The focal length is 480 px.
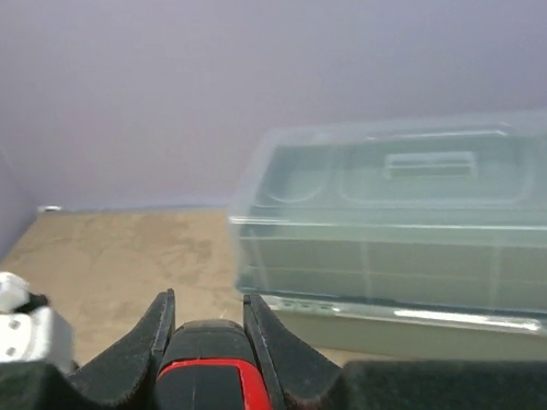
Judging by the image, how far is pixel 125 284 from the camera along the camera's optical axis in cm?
75.6

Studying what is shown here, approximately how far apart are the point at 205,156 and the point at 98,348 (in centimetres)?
36.2

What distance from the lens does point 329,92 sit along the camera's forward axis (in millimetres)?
711

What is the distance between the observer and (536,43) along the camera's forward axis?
62.0 centimetres

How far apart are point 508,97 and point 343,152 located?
28.0 cm

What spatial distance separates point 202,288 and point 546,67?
54.6cm

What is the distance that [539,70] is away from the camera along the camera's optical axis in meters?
0.64

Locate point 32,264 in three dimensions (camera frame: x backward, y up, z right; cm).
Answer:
(-84.3, -11.2, -45.1)

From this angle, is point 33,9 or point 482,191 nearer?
point 482,191

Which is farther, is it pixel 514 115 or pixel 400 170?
pixel 514 115

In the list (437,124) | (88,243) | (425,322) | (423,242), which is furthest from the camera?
(88,243)

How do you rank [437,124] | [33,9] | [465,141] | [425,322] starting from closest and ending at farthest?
[425,322], [465,141], [437,124], [33,9]

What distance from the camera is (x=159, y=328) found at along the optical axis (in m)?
0.10

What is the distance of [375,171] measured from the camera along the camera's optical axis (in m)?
0.50

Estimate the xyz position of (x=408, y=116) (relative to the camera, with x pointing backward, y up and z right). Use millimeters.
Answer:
(-714, 127, 192)

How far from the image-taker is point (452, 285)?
461 millimetres

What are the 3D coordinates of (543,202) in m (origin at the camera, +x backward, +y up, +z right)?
(-0.428, 0.002, 0.225)

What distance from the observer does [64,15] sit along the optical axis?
70.6 cm

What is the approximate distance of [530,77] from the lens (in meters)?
0.65

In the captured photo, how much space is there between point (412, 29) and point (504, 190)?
0.934ft

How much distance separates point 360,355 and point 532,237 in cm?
25.2

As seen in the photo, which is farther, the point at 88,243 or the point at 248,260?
the point at 88,243

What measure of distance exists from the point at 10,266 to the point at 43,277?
0.10 meters
